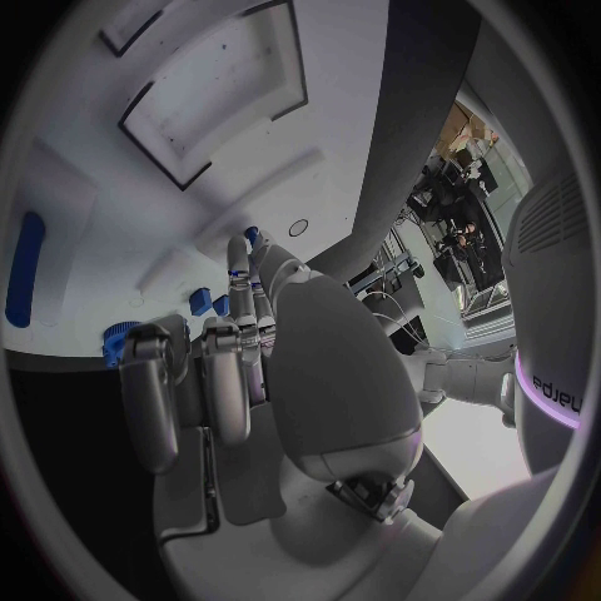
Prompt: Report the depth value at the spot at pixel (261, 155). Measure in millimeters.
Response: 86 mm.

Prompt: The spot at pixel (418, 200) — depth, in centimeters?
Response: 197.6 cm.

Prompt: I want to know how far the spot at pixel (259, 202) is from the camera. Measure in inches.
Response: 4.4 in.

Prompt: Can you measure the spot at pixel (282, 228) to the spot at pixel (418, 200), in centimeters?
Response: 284.1 cm.

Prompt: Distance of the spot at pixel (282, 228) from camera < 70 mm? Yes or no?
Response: No.

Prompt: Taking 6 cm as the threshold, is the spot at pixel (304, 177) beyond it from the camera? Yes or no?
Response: Yes.

